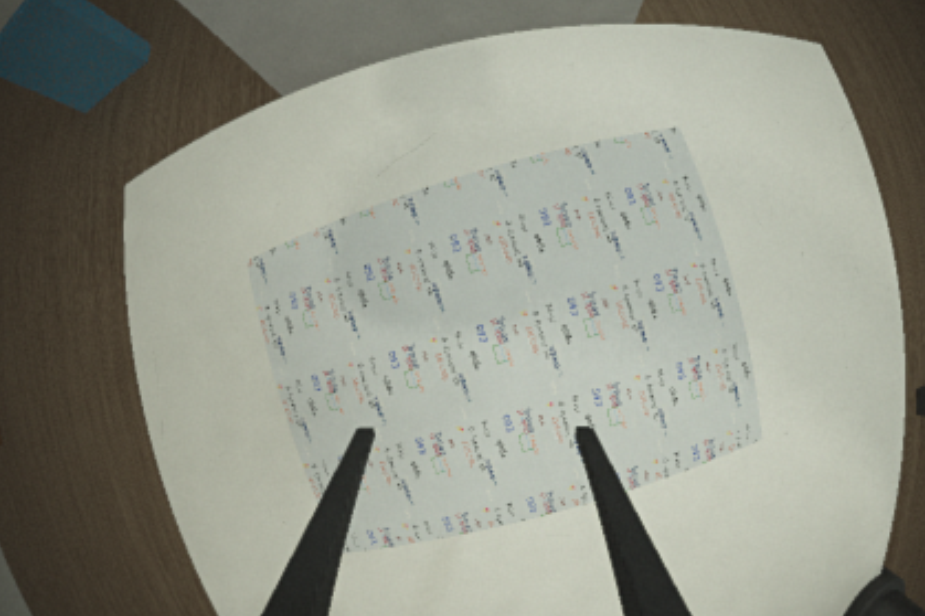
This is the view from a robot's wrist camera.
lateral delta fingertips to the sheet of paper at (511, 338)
Right 20mm
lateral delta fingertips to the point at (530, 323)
Right 32mm
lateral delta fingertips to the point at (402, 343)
Left 42mm
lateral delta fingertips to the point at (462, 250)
Left 7mm
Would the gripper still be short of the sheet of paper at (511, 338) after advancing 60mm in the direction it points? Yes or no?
Yes
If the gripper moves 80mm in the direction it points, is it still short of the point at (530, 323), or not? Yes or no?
Yes
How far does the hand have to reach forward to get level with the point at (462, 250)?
123mm
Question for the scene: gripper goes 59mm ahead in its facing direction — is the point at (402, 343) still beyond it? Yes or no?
Yes
